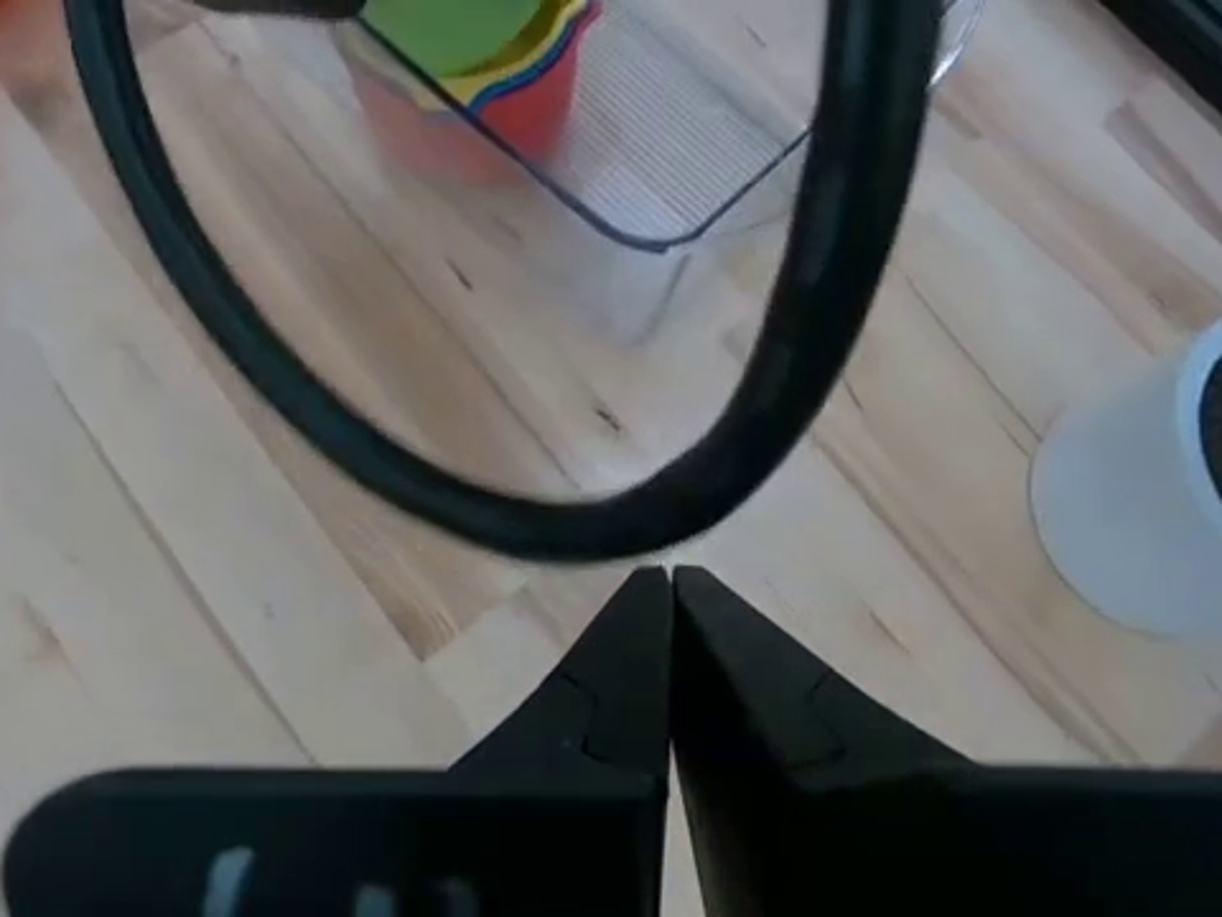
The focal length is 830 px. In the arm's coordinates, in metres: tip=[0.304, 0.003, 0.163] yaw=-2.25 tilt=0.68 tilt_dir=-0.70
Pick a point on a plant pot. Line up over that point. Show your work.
Plant pot: pixel (1154, 551)
Where the gripper would land: (613, 683)
Offset right in the image ≈ 0.165 m
Offset up in the image ≈ 0.037 m
Image right, in the arm's axes = (cos(yaw), sin(yaw)) = (cos(-2.25), sin(-2.25)) = (-0.628, -0.778)
Image up, in the arm's axes = (-sin(yaw), cos(yaw)) = (0.778, -0.628)
Move = offset right * image right + offset up * image up = 0.165 * (-0.628, -0.778) + 0.037 * (0.778, -0.628) = (-0.075, -0.152) m
Target = tip + move = (0.304, 0.003) + (-0.075, -0.152) = (0.229, -0.149) m
Distance to move = sqrt((-0.075)^2 + (-0.152)^2) = 0.169 m
Lined up to begin with (within 0.02 m)? 0.169 >= 0.02, so no
